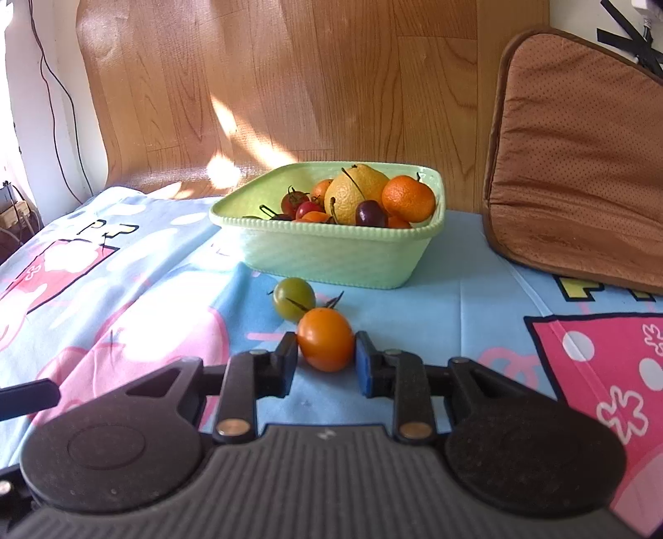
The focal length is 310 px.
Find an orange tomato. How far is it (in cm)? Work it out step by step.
Location: (325, 337)
Edge pixels: (314, 309), (338, 370)
Apparent size = sqrt((338 - 314)^2 + (370 - 309)^2) = 66 px
Physical size ≈ 3.1 cm
Distance = focal length * physical size / apparent size = 310 * 3.1 / 66 = 14.6 cm
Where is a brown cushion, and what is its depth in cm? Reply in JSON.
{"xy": [574, 188], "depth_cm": 27.4}
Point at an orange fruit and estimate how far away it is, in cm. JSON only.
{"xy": [408, 199], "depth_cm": 21.9}
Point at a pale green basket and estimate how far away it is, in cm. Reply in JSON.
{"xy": [369, 257], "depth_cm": 19.3}
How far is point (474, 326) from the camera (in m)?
0.174
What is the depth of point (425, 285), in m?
0.215
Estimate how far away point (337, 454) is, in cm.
4.9
